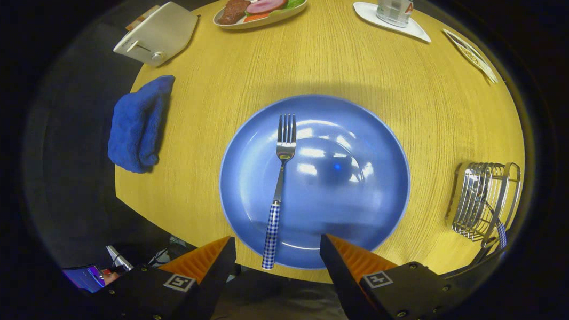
Compute the depth of point (158, 164) in camera coordinates. Answer: 258 millimetres
What depth would a depth sensor at the camera report for the fork at (278, 186)? Answer: 191 millimetres
depth of the counter at (338, 63) Answer: 199 millimetres
Are the camera and point (393, 85) separated by more than 400 millimetres? Answer: No
